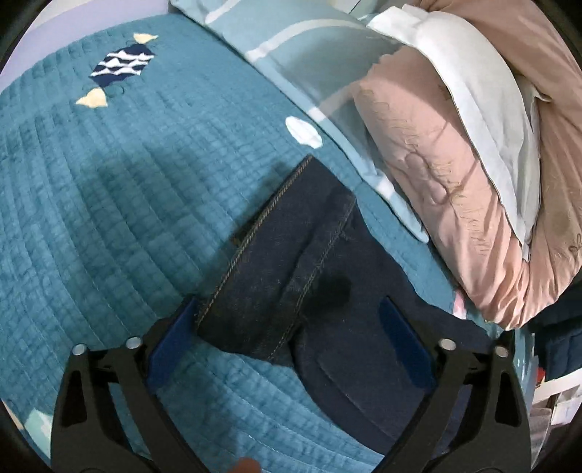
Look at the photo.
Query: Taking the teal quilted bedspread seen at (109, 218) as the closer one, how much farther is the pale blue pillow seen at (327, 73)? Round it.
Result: 0.10 m
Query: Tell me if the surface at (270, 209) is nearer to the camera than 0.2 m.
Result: Yes
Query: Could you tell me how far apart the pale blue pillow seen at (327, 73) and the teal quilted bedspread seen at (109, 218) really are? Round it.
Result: 0.24 m
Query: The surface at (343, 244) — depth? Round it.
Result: 0.15 m
